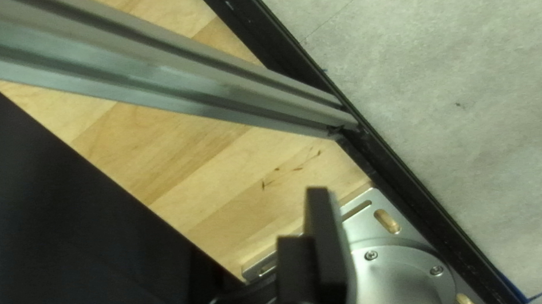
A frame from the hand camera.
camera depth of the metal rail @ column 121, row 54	0.168m
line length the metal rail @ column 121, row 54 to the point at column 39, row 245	0.333m
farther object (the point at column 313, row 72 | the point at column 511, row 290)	the point at column 511, row 290
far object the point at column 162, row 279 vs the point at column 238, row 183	the point at column 162, row 279
